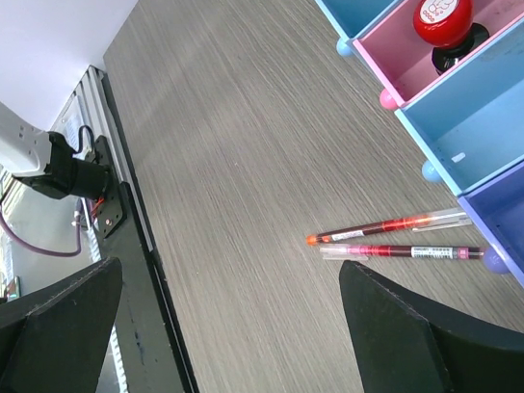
| left/right shift for the purple-blue bin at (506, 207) (inches) | right: 8 |
